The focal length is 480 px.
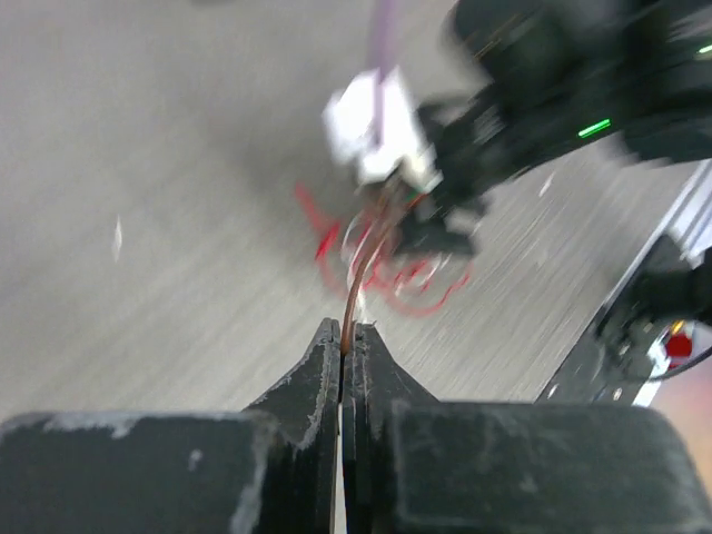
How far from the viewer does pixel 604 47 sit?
0.234 m

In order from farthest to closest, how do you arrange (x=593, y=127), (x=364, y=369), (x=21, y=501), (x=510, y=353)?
(x=510, y=353) → (x=593, y=127) → (x=364, y=369) → (x=21, y=501)

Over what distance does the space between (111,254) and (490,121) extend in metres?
0.282

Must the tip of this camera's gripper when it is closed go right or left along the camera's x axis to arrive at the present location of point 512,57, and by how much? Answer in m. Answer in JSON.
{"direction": "right", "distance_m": 0.081}

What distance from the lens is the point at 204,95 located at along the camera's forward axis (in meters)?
0.400

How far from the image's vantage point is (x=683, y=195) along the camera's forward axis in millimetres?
649

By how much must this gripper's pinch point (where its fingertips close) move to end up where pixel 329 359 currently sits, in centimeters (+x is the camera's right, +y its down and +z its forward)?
(-0.3, 0.2, -4.4)

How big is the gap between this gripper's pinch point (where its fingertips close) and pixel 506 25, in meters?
0.172

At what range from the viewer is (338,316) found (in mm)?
421

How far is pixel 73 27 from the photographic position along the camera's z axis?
366mm

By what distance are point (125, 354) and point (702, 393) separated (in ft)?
2.205

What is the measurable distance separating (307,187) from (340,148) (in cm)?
15.5

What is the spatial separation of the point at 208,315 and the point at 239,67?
0.704 feet

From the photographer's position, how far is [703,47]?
0.722 feet

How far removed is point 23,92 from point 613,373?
0.622m

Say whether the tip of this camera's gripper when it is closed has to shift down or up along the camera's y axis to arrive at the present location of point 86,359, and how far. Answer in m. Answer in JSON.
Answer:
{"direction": "down", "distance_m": 0.047}

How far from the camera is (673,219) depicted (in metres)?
0.631

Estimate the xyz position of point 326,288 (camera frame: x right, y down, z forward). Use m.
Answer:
(-0.025, 0.019, 0.421)

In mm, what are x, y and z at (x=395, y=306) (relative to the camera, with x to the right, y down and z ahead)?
(37, 37, 446)

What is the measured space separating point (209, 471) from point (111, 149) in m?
0.391

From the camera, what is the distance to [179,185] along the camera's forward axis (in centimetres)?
38.1

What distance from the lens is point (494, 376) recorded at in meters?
0.481

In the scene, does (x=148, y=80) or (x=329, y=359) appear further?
(x=148, y=80)

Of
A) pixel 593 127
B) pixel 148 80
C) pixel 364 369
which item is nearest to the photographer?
pixel 364 369

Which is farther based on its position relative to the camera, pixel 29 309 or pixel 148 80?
pixel 148 80

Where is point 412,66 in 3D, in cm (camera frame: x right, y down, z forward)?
(5.8, -20.5, 49.0)

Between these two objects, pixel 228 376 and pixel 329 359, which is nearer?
pixel 329 359
